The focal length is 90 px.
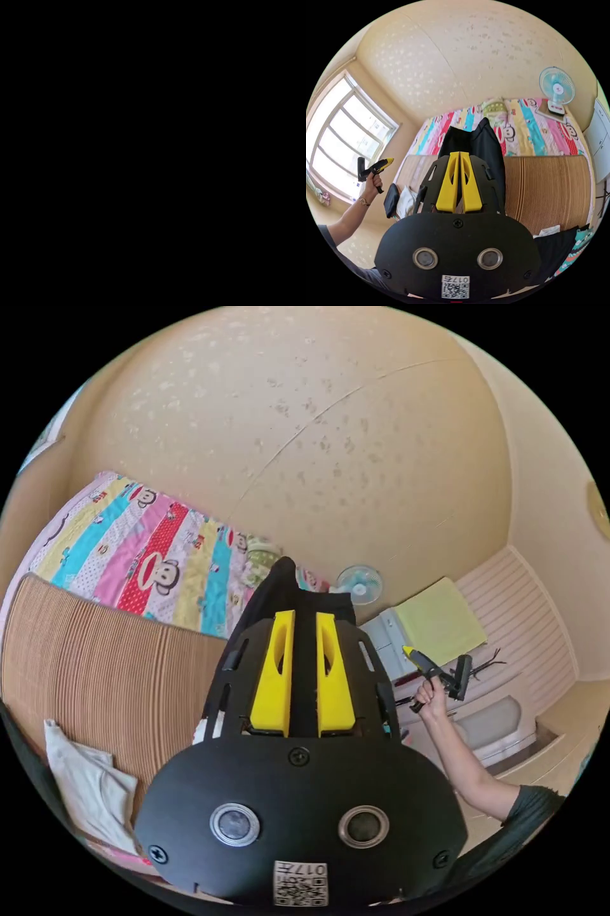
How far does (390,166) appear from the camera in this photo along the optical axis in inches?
63.64
